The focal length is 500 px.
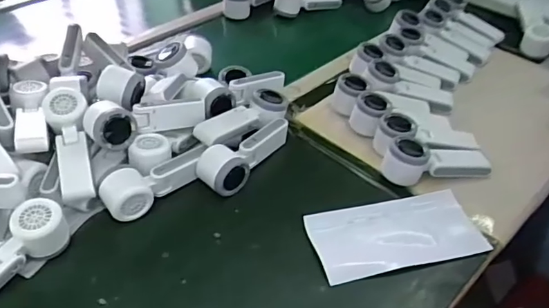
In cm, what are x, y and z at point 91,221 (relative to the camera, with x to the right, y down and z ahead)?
(-24.0, 8.8, 66.0)

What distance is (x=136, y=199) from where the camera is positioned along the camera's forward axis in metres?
0.64

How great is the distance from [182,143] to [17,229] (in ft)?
0.81

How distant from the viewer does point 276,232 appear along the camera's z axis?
0.66m

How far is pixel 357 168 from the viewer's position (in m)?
0.78

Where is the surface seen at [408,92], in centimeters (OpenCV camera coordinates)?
(23.0, -10.5, 86.1)

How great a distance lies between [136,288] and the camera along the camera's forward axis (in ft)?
1.92

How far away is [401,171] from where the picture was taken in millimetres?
723

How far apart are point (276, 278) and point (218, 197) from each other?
157mm

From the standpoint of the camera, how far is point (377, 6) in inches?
45.03

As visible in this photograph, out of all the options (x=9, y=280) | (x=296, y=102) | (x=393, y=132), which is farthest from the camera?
(x=296, y=102)

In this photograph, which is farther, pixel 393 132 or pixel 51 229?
pixel 393 132

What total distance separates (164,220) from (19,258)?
6.96 inches

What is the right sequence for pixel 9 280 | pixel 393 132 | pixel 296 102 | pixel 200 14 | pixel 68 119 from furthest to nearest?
1. pixel 200 14
2. pixel 296 102
3. pixel 393 132
4. pixel 68 119
5. pixel 9 280

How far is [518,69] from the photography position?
3.342ft

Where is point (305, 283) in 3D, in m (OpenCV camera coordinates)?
(0.037, 0.154, 0.596)

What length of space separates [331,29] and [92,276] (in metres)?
0.78

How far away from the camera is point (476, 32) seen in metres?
1.03

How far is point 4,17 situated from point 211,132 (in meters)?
1.49

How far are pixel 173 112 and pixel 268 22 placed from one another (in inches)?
21.14

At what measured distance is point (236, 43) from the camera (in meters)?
1.18

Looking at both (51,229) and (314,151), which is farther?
(314,151)

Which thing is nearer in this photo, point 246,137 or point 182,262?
point 182,262
